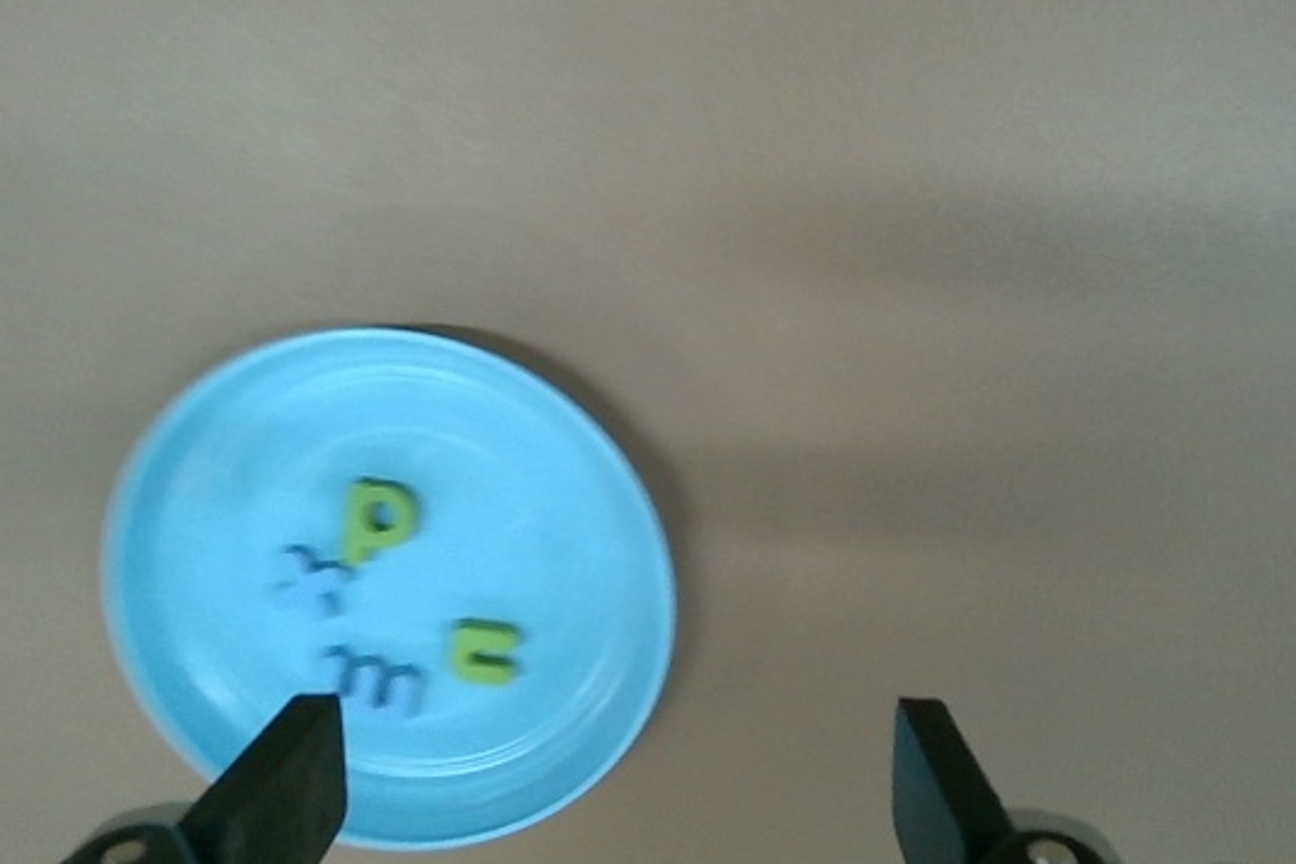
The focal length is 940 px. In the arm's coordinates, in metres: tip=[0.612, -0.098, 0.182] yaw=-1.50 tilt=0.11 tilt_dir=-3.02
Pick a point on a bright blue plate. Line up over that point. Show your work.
Bright blue plate: at (549, 510)
Where the gripper would land: (644, 489)
Offset right in the image ~ -0.036 m
Offset up in the image ~ -0.014 m
Image right, in the arm's axes = (cos(yaw), sin(yaw)) = (cos(-1.50), sin(-1.50)) = (0.071, -0.997)
Image up, in the arm's axes = (-sin(yaw), cos(yaw)) = (0.997, 0.071)
Move = offset right * image right + offset up * image up = -0.036 * (0.071, -0.997) + (-0.014) * (0.997, 0.071) = (-0.017, 0.035) m
New position = tip + move = (0.612, -0.098) + (-0.017, 0.035) = (0.595, -0.063) m
Distance to move = sqrt((-0.017)**2 + 0.035**2) = 0.039 m
Already lined up (within 0.02 m)? 0.039 >= 0.02, so no
